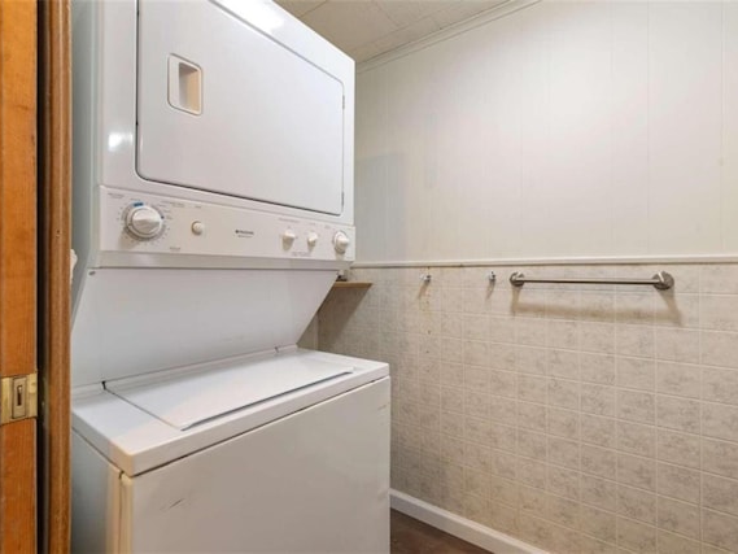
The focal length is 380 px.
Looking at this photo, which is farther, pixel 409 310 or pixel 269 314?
pixel 409 310

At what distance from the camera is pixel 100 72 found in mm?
817

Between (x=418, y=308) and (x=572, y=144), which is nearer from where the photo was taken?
(x=572, y=144)

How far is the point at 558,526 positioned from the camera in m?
1.61

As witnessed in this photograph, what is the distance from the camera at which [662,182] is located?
4.54 ft

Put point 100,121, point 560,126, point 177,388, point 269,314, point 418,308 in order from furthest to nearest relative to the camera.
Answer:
point 418,308 → point 560,126 → point 269,314 → point 177,388 → point 100,121

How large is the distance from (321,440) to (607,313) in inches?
47.3

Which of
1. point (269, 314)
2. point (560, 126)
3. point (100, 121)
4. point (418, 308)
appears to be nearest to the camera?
point (100, 121)

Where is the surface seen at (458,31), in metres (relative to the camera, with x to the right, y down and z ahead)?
(0.44, -1.20, 1.87)

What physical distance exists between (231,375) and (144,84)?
0.79m

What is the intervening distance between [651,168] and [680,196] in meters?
0.14

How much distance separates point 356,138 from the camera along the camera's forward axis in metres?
2.28

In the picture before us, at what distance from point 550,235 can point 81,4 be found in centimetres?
166

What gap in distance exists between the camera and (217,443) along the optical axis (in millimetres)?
819

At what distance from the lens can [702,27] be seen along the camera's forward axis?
130 centimetres

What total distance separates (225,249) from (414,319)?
1238 millimetres

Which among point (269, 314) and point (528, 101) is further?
point (528, 101)

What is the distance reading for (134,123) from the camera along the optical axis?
2.82ft

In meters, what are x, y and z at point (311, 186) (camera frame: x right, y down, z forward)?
(-0.19, -0.30, 1.28)

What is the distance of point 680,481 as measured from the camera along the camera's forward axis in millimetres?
1360

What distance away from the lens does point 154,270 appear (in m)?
0.96

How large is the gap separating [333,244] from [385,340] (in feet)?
3.15

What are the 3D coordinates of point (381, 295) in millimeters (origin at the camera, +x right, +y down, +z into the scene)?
(75, 102, 2169)
